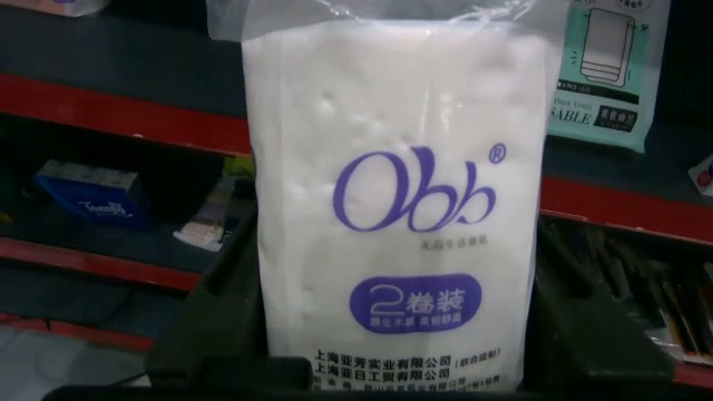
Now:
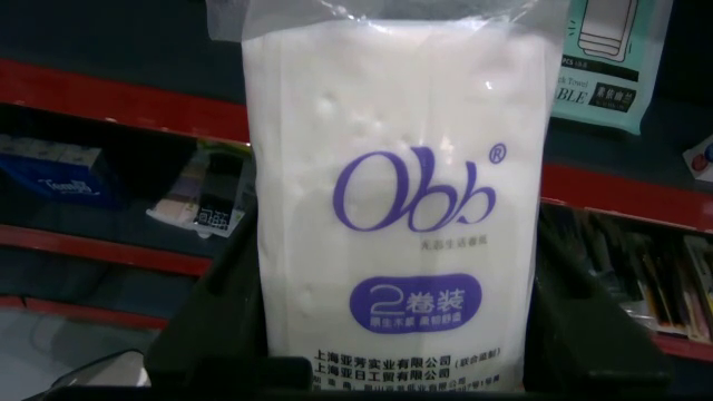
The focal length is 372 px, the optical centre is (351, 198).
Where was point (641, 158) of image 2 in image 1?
[647, 175]
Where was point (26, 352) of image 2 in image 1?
[46, 376]
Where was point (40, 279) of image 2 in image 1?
[66, 302]
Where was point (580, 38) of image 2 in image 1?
[582, 66]
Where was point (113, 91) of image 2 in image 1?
[163, 114]
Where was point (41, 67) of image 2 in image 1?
[105, 94]
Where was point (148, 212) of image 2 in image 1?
[175, 234]
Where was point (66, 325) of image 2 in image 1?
[86, 350]
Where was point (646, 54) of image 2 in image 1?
[645, 79]
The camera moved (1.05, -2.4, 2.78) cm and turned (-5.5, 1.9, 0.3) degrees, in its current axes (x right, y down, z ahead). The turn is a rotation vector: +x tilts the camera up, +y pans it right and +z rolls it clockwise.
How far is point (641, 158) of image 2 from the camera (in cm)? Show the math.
Same point in image 1: (647, 175)
Lens distortion: small
With the camera's turn undone = (647, 175) rotated by (5.5, -1.9, -0.3) degrees = (630, 138)
Parallax in y = 138 - 158 = -20 px
Pixels from centre = 138 - 198 = -60 px
Depth = (focal length * move down - pixels from centre * move ahead) / parallax = (372 * (-2.4) - (-60) * 2.78) / (-20) = (-892.8 - (-166.8)) / (-20) = -726 / (-20) = 36.3 cm
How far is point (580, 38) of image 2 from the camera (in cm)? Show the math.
Same point in image 1: (582, 66)
Lens distortion: small
With the camera's turn undone = (582, 66) rotated by (5.5, -1.9, -0.3) degrees = (573, 26)
Parallax in y = 26 - 38 = -12 px
Pixels from centre = 26 - 198 = -172 px
Depth = (focal length * move down - pixels from centre * move ahead) / parallax = (372 * (-2.4) - (-172) * 2.78) / (-12) = (-892.8 - (-478.16)) / (-12) = -414.64 / (-12) = 34.6 cm
